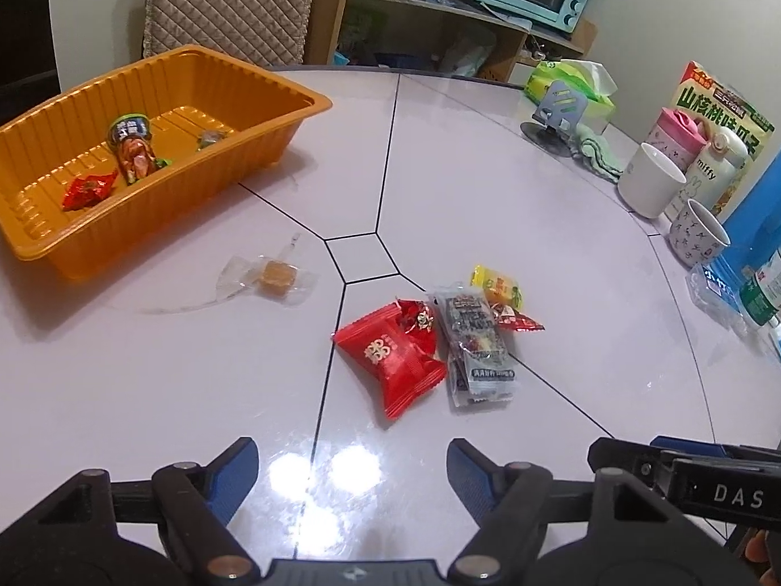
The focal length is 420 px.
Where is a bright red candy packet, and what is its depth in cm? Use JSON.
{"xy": [376, 340], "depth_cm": 25.1}
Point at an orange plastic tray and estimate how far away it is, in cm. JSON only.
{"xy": [189, 89], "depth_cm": 38.0}
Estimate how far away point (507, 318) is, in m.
0.27
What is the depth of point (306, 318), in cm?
27.9
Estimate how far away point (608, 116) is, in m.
0.56
